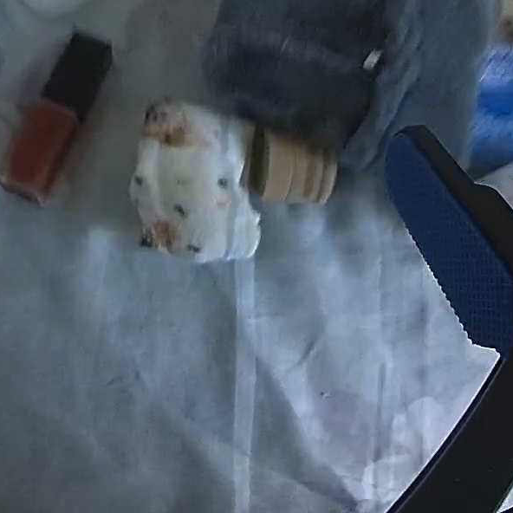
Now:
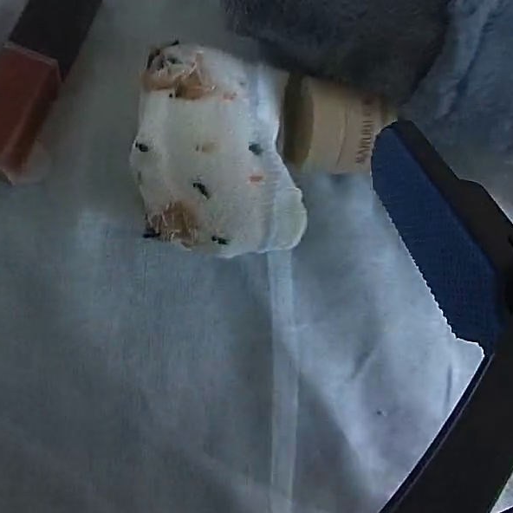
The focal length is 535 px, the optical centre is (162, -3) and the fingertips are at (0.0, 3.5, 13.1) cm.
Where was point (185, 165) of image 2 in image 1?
[170, 193]
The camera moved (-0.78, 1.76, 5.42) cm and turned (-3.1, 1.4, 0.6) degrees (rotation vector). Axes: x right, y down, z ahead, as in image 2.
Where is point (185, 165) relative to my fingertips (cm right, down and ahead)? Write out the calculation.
In image 1: (170, 193)
Lens distortion: small
With the camera's turn undone = (170, 193) rotated by (3.1, -1.4, -0.6) degrees = (159, 161)
Shift in x = 159 - 185 = -26 px
Pixels from centre = 159 - 162 = -3 px
Depth = (focal length * move right - pixels from centre * move ahead) / shift = (535 * (-0.78) - (-3) * 5.42) / (-26) = (-417.3 - (-16.26)) / (-26) = -401.04 / (-26) = 15.4 cm
Right of the camera: about 0.7 cm
Down from the camera: about 5.0 cm
From the fingertips = (right, down, depth) - fingertips = (0.7, 5.0, 15.4) - (0.0, 3.5, 13.1) = (0.7, 1.5, 2.3) cm
Is that point where the fingertips would close? no
